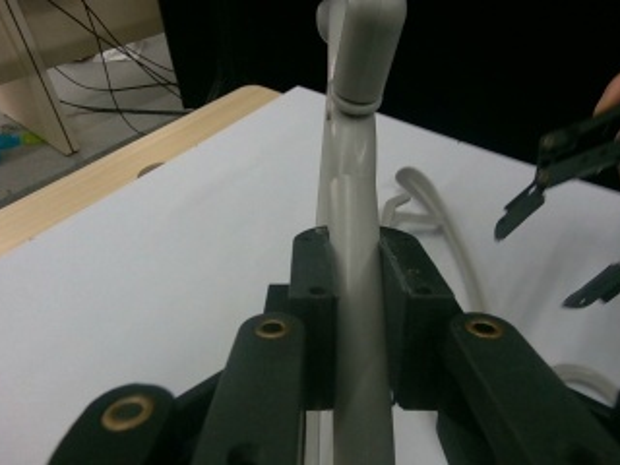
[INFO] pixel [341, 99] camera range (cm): 14.1
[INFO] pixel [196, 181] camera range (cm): 43.6
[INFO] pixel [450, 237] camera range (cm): 38.0
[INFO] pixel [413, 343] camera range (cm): 7.6
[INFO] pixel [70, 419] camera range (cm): 26.4
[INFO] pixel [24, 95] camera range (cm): 142.0
